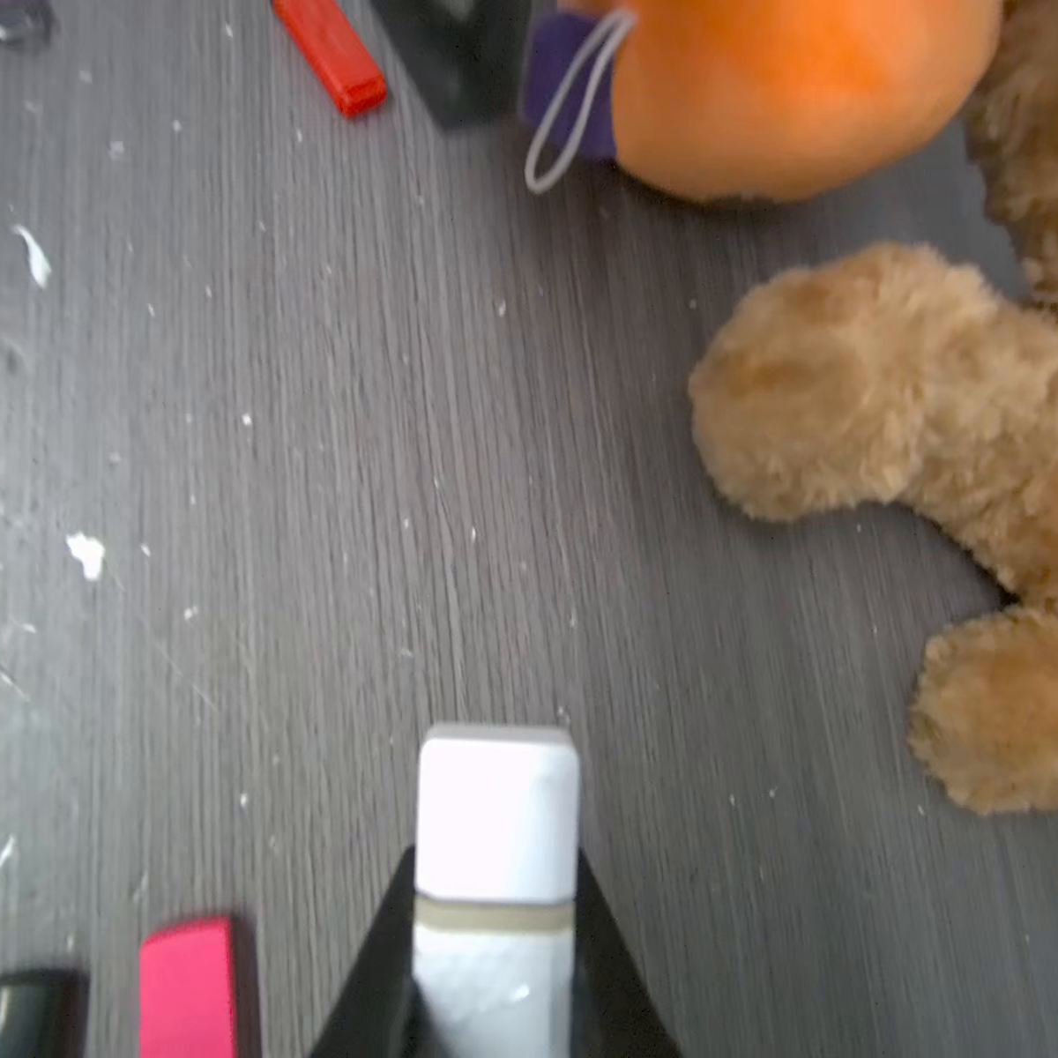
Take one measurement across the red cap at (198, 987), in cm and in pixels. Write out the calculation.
Physical span: about 1.9 cm
Edges: (140, 987), (234, 987)
Apparent span = 234 - 140 = 94 px
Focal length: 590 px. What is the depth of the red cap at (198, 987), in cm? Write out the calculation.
Depth = focal length * physical span / apparent span = 590 * 1.9 / 94 = 11.9 cm
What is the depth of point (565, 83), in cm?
15.6
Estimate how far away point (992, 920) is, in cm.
19.5
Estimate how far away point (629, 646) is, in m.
0.179
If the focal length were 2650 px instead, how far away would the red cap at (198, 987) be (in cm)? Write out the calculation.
Depth = focal length * physical span / apparent span = 2650 * 1.9 / 94 = 53.6 cm
